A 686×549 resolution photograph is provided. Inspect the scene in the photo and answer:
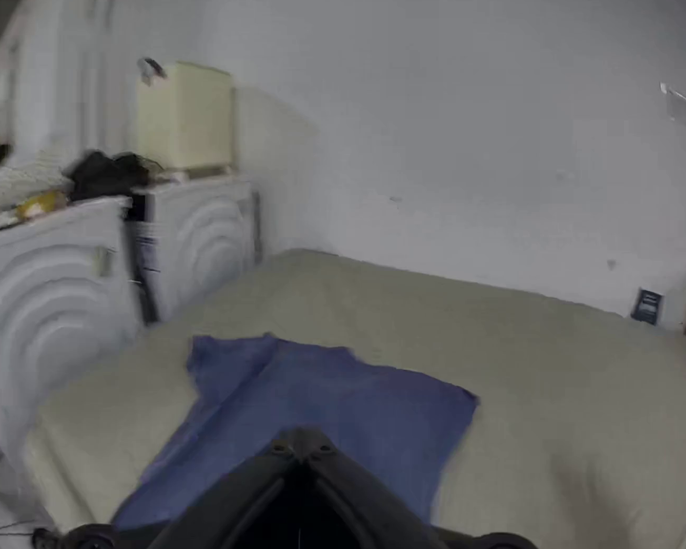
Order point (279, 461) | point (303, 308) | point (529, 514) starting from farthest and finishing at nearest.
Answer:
1. point (303, 308)
2. point (529, 514)
3. point (279, 461)

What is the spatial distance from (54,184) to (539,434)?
1.27 m

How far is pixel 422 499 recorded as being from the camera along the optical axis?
31.1 centimetres

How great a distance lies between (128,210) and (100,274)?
25.4 centimetres

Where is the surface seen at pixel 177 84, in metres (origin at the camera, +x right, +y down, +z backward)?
(-0.581, -0.732, -0.859)

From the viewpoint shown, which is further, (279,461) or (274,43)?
(274,43)

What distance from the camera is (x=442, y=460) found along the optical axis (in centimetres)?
37.0

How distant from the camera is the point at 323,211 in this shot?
1.29 metres

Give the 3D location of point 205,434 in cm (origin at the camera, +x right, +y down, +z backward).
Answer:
(-20.4, 24.1, -37.2)

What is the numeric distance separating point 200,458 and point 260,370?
21.9 cm

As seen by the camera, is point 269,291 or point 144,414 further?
point 269,291

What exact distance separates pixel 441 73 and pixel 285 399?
1.20 m

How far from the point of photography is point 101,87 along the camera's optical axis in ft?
3.42

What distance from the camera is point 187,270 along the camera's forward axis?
904 millimetres

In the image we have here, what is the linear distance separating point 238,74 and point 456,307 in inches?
54.28

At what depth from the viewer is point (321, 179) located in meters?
1.25

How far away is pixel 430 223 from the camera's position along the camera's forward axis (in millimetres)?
1165

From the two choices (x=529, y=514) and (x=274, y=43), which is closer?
(x=529, y=514)

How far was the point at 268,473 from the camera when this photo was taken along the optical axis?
0.236 feet

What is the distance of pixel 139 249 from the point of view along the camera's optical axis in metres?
0.77

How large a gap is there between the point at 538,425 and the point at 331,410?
0.39 m

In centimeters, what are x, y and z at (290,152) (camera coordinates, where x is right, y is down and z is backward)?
(-21.8, -54.5, -124.9)

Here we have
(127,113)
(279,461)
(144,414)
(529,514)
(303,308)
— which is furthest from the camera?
(127,113)
